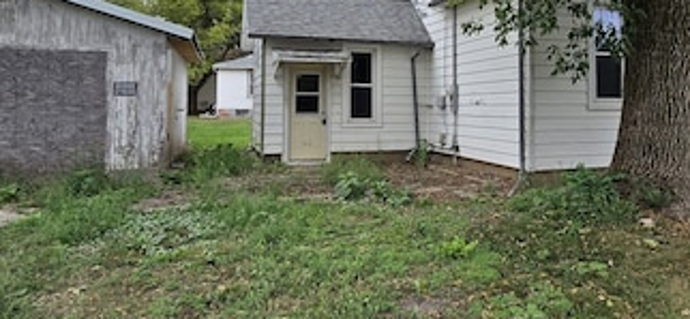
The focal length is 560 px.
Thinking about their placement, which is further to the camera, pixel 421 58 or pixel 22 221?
pixel 421 58

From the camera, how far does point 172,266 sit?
4587 millimetres

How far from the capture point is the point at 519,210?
546cm

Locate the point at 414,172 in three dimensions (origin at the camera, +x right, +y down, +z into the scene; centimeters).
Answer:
(129, 20, 986)

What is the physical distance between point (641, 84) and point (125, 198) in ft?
20.2

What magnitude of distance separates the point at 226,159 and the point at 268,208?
12.9 feet

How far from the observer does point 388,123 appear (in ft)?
36.8

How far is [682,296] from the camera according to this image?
3.37m

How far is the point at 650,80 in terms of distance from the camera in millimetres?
4933

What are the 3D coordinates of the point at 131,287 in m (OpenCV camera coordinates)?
(-1.39, 0.84, 4.15)

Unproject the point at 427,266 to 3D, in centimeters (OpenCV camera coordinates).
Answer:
(64, 78, 418)

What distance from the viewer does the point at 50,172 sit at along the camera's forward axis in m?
9.05

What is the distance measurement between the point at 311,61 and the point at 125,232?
17.4 ft

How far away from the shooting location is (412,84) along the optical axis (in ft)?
36.7

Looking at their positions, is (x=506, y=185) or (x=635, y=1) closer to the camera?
(x=635, y=1)

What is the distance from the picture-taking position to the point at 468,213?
19.2 ft

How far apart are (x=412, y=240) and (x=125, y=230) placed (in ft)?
9.34

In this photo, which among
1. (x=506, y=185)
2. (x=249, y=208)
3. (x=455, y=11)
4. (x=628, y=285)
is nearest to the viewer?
(x=628, y=285)

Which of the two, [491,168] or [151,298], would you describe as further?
[491,168]

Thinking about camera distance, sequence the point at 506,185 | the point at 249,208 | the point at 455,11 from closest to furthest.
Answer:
1. the point at 249,208
2. the point at 506,185
3. the point at 455,11

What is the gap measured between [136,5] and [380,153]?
73.6 ft

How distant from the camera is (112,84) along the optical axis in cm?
918

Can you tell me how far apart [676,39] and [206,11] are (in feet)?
94.0
